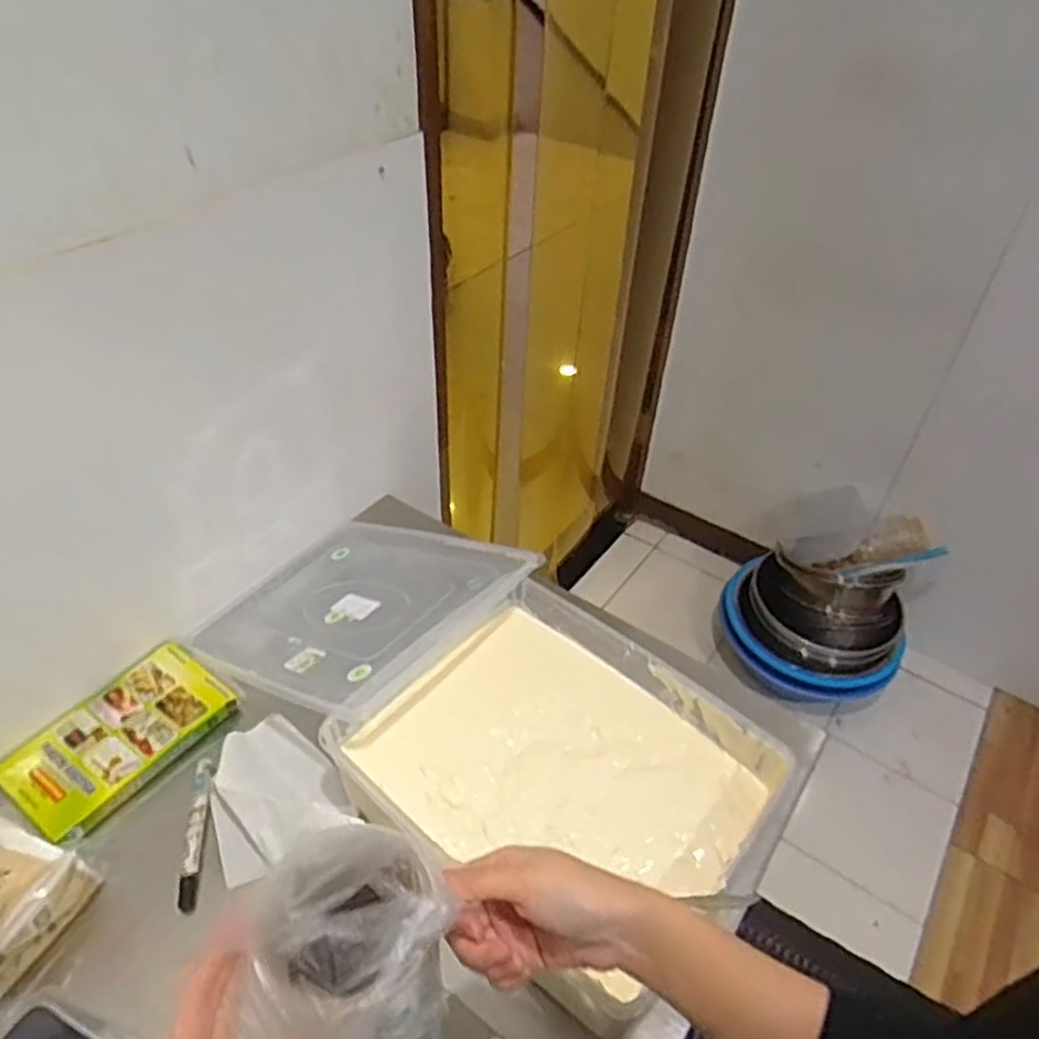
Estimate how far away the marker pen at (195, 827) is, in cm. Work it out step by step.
Edges: (208, 758), (185, 915)
True size parallel to the image plane ≈ 15.2 cm
Size in the image = √((208 - 185)² + (915 - 758)²) = 159 px
Focal length ≈ 770 px
Distance from the camera = focal length · true size / size in the image = 770 · 15.2 / 159 = 73.6 cm
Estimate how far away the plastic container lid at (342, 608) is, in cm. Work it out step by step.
Edges: (187, 644), (540, 557)
True size parallel to the image plane ≈ 41.6 cm
Size in the image = √((540 - 187)² + (644 - 557)²) = 364 px
Distance from the camera = focal length · true size / size in the image = 770 · 41.6 / 364 = 88.0 cm
